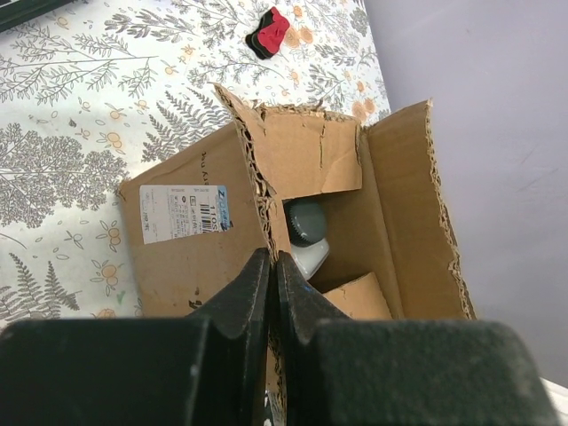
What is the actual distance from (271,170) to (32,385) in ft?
0.413

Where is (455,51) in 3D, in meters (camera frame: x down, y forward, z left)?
(-0.303, 0.635, -0.330)

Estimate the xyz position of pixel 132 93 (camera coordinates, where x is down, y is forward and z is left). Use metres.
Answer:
(-0.129, 0.365, 0.152)

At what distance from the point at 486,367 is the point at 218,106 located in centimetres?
43.9

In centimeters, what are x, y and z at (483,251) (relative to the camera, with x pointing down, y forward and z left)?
(6.9, 67.3, -40.2)

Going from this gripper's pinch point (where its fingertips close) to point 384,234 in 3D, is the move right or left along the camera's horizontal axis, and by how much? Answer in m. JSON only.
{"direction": "right", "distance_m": 0.078}

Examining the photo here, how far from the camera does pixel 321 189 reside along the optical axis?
0.725ft

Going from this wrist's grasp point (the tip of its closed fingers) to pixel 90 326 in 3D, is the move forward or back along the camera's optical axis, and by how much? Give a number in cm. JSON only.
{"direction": "back", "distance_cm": 11.6}

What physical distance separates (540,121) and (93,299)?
0.693 meters

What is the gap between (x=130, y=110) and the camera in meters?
0.361

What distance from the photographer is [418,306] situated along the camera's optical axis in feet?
0.765

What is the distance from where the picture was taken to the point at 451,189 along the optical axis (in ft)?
2.267

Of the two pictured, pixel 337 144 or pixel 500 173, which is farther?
pixel 500 173

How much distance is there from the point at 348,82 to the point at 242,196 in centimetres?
51.9

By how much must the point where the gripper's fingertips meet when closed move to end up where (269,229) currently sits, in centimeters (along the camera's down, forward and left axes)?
(-1.3, -1.6, 0.2)

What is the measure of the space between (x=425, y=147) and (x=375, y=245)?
7.8cm

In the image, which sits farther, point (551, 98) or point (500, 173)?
point (500, 173)

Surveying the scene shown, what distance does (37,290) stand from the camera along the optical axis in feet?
0.949

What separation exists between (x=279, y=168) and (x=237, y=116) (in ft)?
0.200

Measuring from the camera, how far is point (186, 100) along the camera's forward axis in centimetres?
40.5

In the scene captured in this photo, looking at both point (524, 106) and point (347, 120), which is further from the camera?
point (524, 106)

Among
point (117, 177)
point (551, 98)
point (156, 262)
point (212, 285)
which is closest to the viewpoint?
point (212, 285)

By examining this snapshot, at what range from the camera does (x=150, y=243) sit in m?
0.291

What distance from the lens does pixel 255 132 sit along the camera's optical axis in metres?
0.145

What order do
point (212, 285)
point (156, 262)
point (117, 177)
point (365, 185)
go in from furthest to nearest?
1. point (117, 177)
2. point (156, 262)
3. point (365, 185)
4. point (212, 285)

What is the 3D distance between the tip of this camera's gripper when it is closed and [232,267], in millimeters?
53

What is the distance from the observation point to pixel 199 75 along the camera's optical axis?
16.56 inches
